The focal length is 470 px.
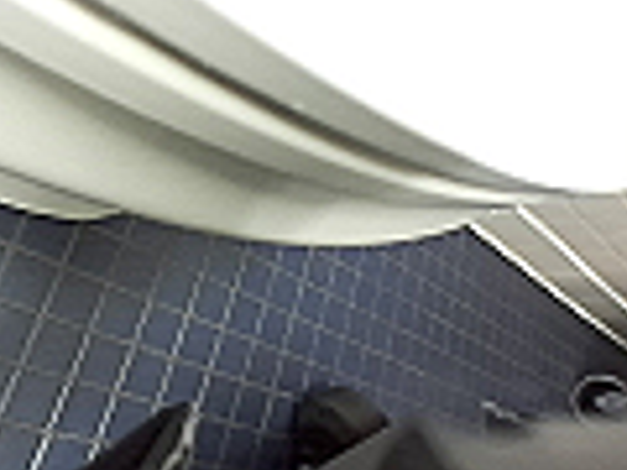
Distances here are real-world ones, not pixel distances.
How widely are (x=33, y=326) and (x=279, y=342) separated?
12.66 inches

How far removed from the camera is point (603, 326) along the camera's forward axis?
137.1 cm

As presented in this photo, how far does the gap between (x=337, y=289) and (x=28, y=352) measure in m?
0.45

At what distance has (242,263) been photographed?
633 mm

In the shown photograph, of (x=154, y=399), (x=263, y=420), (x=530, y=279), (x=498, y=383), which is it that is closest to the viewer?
(x=154, y=399)

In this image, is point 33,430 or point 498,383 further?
point 498,383

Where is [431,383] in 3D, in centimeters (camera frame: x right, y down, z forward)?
(21.1, 27.2, 87.7)

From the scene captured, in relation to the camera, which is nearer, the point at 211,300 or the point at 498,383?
the point at 211,300

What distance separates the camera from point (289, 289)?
682mm

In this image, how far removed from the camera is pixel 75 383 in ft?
1.54

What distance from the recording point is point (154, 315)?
1.766 feet

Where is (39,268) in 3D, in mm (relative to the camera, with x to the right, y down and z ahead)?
(-287, 35, 459)

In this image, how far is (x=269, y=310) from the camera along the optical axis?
652 millimetres

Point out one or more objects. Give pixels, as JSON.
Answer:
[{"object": "overhanging bowl", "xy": [154, 127]}]

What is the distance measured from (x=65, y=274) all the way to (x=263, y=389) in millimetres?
302

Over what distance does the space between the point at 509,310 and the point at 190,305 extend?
0.80 m

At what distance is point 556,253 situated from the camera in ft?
3.48

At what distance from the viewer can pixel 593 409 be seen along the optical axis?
118.0 centimetres
